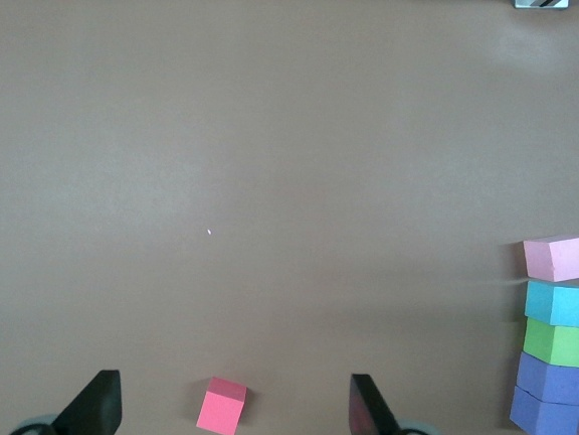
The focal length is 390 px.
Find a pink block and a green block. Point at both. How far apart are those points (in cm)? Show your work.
Pink block: pixel (224, 398), depth ~ 59.1 cm
Green block: pixel (553, 344), depth ~ 58.1 cm
Offset across the image ~ 50.2 cm
Depth offset = 59.1 - 58.1 = 1.0 cm
Straight-line distance = sqrt(offset across the image**2 + depth offset**2) = sqrt(50.2**2 + 1.0**2) = 50.2 cm
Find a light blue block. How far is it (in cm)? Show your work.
Pixel: (551, 302)
Opposite edges: (551, 324), (555, 283)
Apparent size = sqrt((555 - 551)**2 + (324 - 283)**2) = 41 px
True size ~ 6.2 cm
Distance from the camera = focal length * true size / apparent size = 390 * 6.2 / 41 = 59.0 cm
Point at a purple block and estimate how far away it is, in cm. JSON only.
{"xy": [551, 422], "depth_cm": 58.8}
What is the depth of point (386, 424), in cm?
11.5
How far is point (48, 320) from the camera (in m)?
0.65
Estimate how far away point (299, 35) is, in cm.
61.9
